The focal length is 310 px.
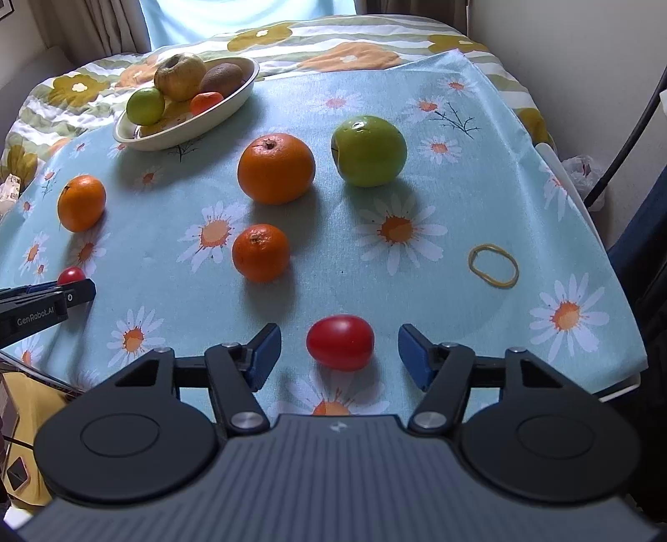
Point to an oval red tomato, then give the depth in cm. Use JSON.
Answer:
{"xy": [340, 342], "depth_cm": 12.9}

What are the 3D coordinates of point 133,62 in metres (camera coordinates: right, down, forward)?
(-0.996, -0.949, 1.053)

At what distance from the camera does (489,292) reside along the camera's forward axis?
0.582 ft

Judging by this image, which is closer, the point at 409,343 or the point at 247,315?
the point at 409,343

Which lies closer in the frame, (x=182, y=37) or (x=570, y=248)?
(x=570, y=248)

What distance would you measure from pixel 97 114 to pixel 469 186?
4.222 ft

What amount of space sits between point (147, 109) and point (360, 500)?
1.362 feet

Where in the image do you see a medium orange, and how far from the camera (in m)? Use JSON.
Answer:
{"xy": [276, 168], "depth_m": 0.202}

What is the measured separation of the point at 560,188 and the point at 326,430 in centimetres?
21.6

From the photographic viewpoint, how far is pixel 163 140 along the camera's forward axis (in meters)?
0.266

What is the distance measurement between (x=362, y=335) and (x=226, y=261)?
12.1 centimetres

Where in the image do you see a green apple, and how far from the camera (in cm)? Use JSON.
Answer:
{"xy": [369, 151], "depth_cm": 19.9}

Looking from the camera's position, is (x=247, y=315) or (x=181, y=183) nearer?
(x=247, y=315)

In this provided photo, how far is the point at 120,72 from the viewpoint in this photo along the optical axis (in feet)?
3.274

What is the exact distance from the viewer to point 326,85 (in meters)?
0.333

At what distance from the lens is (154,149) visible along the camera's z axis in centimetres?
28.0

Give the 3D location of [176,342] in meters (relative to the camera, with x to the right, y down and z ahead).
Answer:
(-0.104, 0.056, 0.178)

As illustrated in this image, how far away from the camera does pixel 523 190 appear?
0.213 meters

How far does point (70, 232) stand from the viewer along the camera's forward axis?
0.821 ft

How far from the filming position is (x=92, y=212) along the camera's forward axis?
0.233 metres
